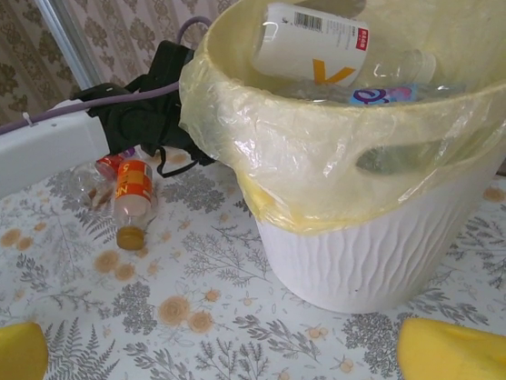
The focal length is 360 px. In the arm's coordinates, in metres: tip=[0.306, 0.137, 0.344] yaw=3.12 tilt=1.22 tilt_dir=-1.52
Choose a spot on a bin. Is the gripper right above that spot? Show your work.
Bin: pixel (361, 249)
Where the gripper would land: below the picture
Gap right in the picture ≈ 0.090 m
Gap up in the picture ≈ 0.144 m
Picture right, in the arm's axes = (cos(yaw), sin(yaw)) = (cos(3.12), sin(3.12)) = (-1.000, 0.022)
Picture up, in the arm's axes = (-sin(yaw), cos(yaw)) = (-0.022, -1.000)
Move = gap right × picture right + gap up × picture up = 0.090 × (-1.000, 0.022) + 0.144 × (-0.022, -1.000) = (-0.093, -0.142) m
New position = tip + move = (0.306, 0.137) + (-0.093, -0.142) = (0.213, -0.005) m
Length of the move = √((-0.093)² + (-0.142)²) = 0.170 m
Lined up (within 0.02 m)? 0.170 ≥ 0.02, so no
